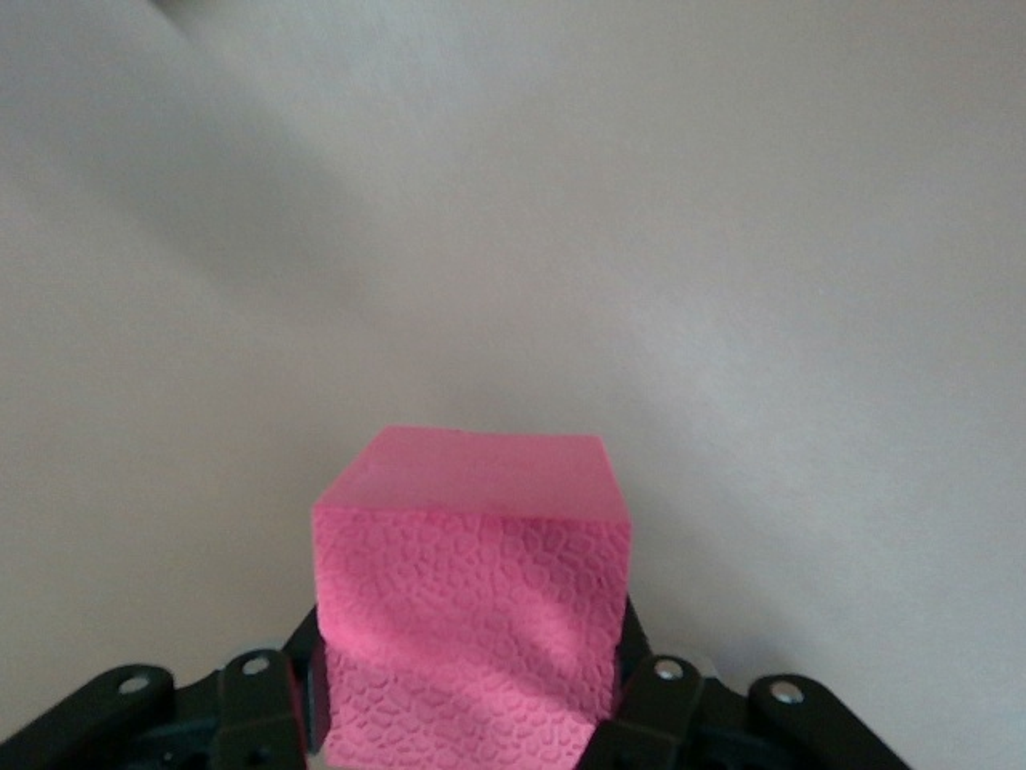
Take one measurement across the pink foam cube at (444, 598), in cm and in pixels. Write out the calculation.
Physical span ≈ 5.8 cm
Endpoints: (318, 598), (626, 598)
Span in pixels = 626 − 318 = 308 px
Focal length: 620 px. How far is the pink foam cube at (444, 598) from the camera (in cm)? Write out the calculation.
Depth = focal length × physical span / span in pixels = 620 × 5.8 / 308 = 11.7 cm
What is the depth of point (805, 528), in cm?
42.1
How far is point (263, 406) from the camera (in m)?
0.367
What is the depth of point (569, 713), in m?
0.119
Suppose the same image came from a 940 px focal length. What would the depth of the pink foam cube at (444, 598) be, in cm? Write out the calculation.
Depth = focal length × physical span / span in pixels = 940 × 5.8 / 308 = 17.7 cm
